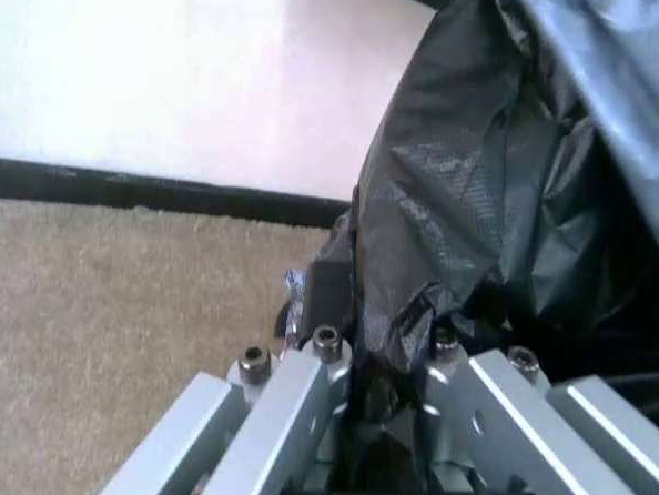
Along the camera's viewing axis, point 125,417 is 42.2 cm out.
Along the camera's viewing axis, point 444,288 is 9.3 cm out.
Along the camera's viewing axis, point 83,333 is 44.6 cm out.
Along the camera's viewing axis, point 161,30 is 37.7 cm out.
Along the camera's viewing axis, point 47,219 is 49.2 cm out.
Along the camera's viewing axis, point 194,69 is 41.2 cm out.
